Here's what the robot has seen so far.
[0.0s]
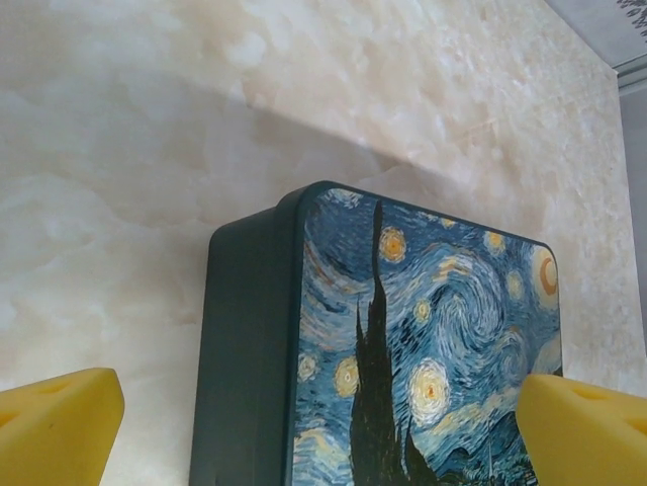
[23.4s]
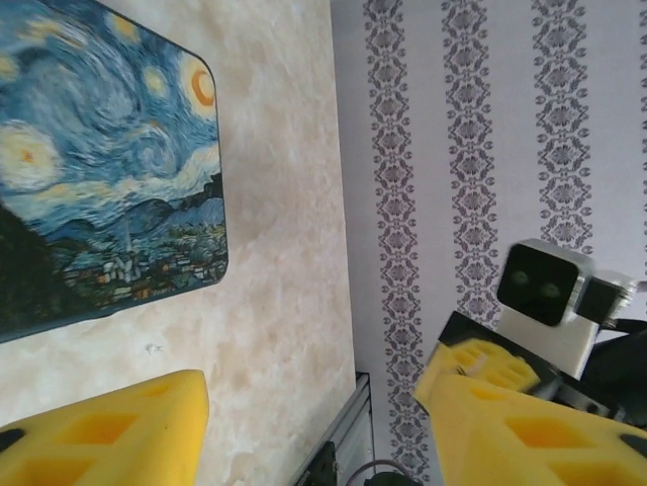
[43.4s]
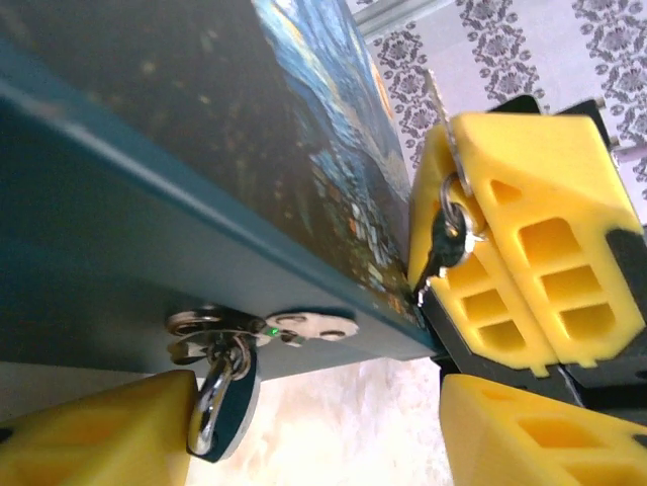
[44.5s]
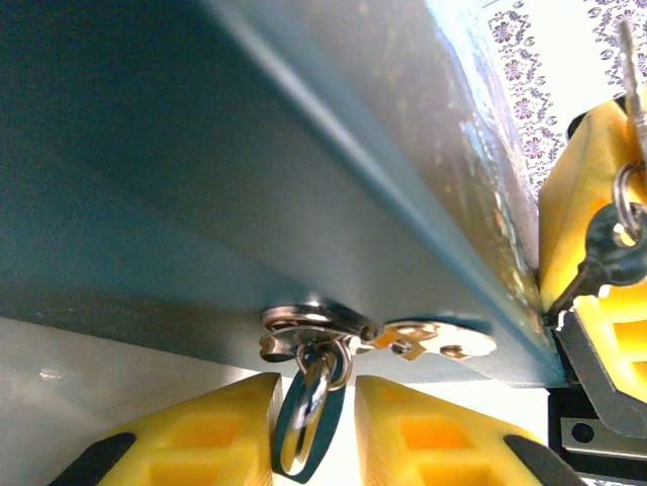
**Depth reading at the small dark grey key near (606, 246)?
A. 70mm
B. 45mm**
A

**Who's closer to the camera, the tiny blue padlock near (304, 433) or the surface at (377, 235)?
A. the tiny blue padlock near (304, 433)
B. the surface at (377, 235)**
B

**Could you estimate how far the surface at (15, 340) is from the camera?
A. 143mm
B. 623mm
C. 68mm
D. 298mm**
C

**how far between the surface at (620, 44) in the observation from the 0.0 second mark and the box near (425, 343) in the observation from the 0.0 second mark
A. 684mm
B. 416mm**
A

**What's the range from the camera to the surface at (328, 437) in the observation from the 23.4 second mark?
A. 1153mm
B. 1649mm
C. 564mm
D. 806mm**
C

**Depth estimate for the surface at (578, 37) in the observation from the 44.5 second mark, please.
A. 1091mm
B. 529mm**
B

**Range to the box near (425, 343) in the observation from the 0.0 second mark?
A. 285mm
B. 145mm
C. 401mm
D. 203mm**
B

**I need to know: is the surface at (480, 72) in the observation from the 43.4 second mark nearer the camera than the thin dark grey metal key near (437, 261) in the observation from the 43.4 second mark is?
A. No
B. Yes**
A

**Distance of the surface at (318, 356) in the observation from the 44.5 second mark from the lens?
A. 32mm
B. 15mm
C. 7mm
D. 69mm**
D

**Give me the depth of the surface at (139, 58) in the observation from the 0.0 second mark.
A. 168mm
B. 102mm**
A

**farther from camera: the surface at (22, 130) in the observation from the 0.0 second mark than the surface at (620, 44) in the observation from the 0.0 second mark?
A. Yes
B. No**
B

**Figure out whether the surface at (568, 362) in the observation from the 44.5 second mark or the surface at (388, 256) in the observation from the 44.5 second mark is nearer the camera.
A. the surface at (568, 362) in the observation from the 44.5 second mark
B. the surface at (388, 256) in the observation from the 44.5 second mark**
B

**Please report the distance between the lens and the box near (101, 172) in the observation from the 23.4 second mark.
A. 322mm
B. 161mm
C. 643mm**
B

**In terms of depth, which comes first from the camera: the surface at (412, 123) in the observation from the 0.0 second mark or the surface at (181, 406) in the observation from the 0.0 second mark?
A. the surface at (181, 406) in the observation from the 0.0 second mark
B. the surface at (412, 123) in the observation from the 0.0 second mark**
A

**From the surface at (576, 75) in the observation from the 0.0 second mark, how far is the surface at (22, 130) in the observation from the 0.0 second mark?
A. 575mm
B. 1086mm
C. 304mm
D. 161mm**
A

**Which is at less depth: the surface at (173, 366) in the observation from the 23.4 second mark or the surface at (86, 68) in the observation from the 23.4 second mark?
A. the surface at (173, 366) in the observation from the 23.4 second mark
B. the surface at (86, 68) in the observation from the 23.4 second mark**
B

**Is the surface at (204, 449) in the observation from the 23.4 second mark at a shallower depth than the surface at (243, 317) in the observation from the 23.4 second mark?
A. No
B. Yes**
B

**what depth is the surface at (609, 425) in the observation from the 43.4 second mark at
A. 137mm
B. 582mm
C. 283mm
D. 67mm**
D

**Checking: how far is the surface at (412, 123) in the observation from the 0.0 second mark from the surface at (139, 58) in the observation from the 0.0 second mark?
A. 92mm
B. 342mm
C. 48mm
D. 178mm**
D

